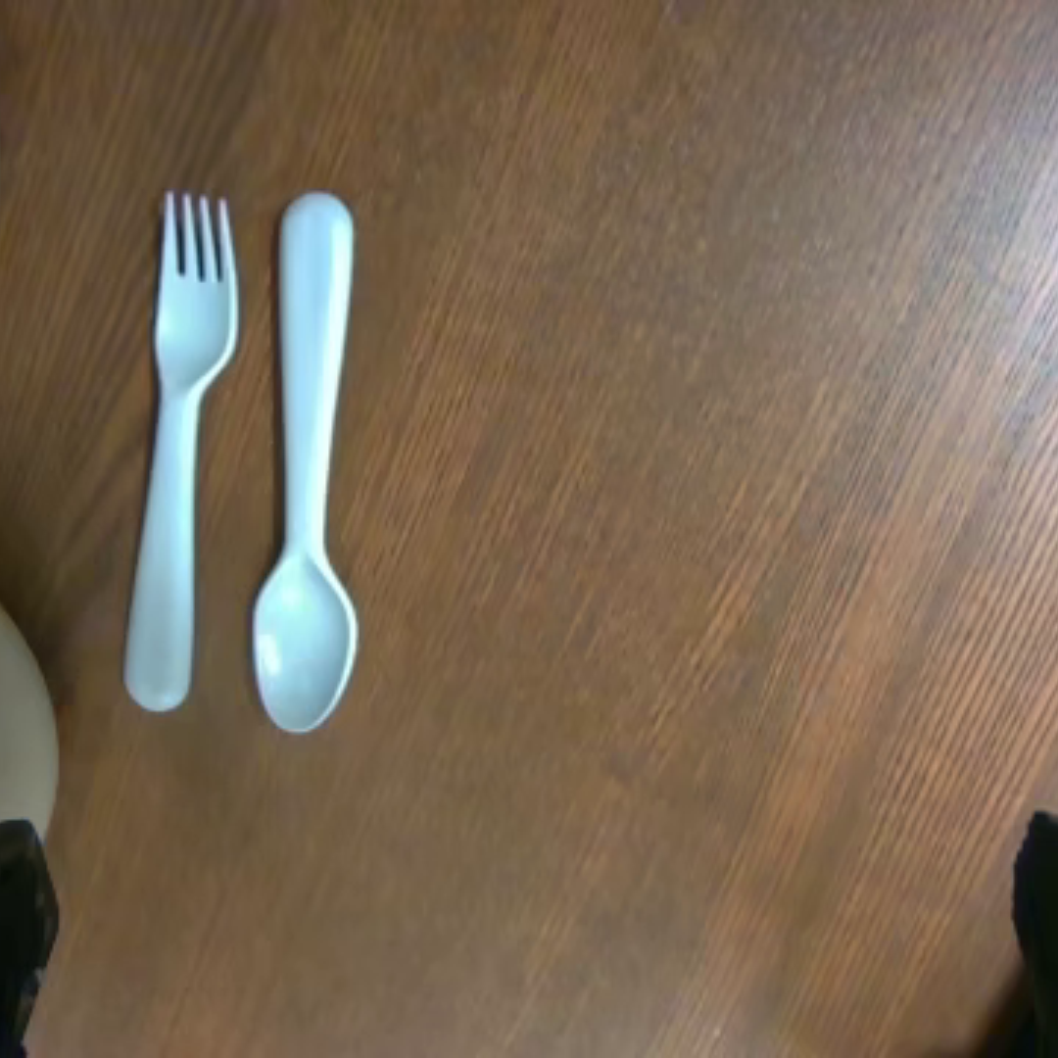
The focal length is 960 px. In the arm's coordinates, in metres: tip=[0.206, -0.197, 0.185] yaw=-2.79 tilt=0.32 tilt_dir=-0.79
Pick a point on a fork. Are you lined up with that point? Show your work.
Fork: pixel (195, 336)
Where the gripper would land: (600, 551)
Gap right in the picture ≈ -0.123 m
Gap up in the picture ≈ 0.063 m
Picture right, in the arm's axes = (cos(yaw), sin(yaw)) = (cos(-2.79), sin(-2.79)) = (-0.939, -0.344)
Picture up, in the arm's axes = (-sin(yaw), cos(yaw)) = (0.344, -0.939)
Move = gap right × picture right + gap up × picture up = -0.123 × (-0.939, -0.344) + 0.063 × (0.344, -0.939) = (0.137, -0.017) m
Target = tip + move = (0.206, -0.197) + (0.137, -0.017) = (0.343, -0.214) m
Length of the move = √(0.137² + (-0.017)²) = 0.138 m
Lined up (within 0.02 m)? 0.138 ≥ 0.02, so no
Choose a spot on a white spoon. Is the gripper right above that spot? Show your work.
White spoon: pixel (304, 612)
Where the gripper would land: (600, 551)
Gap right in the picture ≈ -0.091 m
Gap up in the picture ≈ -0.021 m
Picture right, in the arm's axes = (cos(yaw), sin(yaw)) = (cos(-2.79), sin(-2.79)) = (-0.939, -0.344)
Picture up, in the arm's axes = (-sin(yaw), cos(yaw)) = (0.344, -0.939)
Move = gap right × picture right + gap up × picture up = -0.091 × (-0.939, -0.344) + (-0.021) × (0.344, -0.939) = (0.078, 0.051) m
Target = tip + move = (0.206, -0.197) + (0.078, 0.051) = (0.284, -0.146) m
Length of the move = √(0.078² + 0.051²) = 0.093 m
Lined up (within 0.02 m)? 0.093 ≥ 0.02, so no
